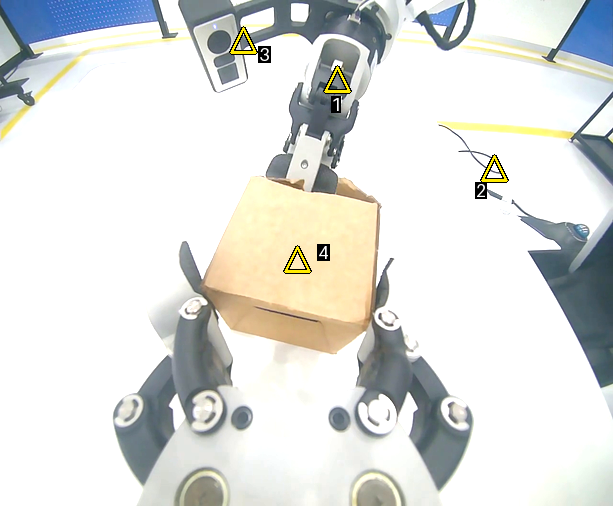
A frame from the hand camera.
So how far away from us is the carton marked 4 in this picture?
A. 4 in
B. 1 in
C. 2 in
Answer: A. 4 in
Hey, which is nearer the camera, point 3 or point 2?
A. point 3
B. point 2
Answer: A. point 3
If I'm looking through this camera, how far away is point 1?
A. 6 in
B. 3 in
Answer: A. 6 in
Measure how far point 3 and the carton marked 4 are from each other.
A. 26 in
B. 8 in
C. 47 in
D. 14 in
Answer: B. 8 in
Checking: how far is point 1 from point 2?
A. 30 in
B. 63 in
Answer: B. 63 in
